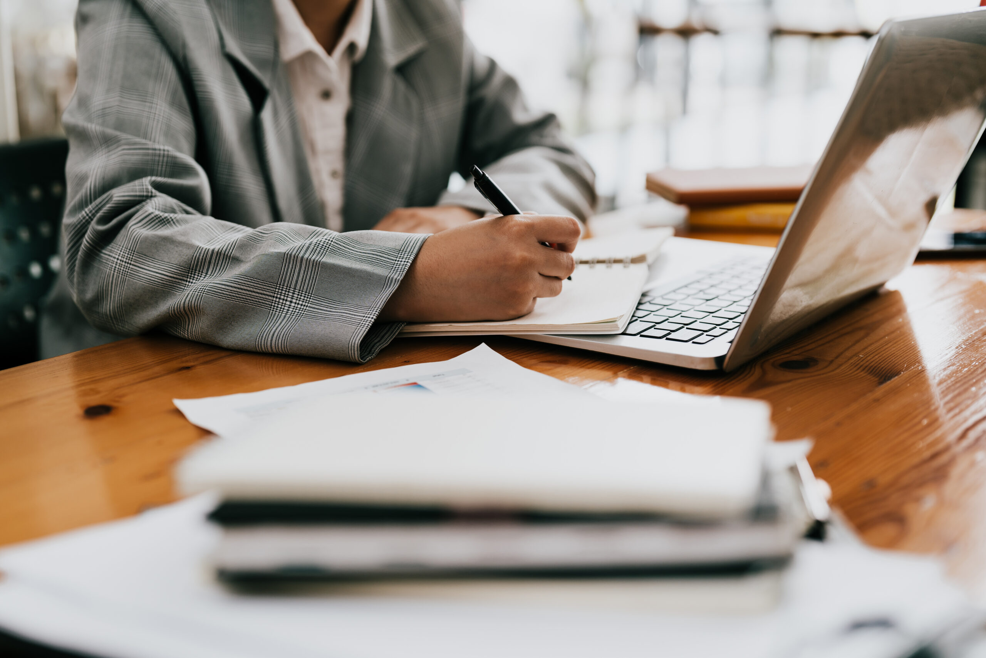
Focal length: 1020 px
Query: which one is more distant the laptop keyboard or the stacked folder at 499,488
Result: the laptop keyboard
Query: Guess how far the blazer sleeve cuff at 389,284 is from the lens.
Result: 66.8 centimeters
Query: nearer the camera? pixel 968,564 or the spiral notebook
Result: pixel 968,564
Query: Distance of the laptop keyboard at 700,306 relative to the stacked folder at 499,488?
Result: 37.3 centimeters
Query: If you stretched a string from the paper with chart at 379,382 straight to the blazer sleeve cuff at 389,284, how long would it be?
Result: 9.1 centimeters
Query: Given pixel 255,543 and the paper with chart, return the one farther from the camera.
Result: the paper with chart
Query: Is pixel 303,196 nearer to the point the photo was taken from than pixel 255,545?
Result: no
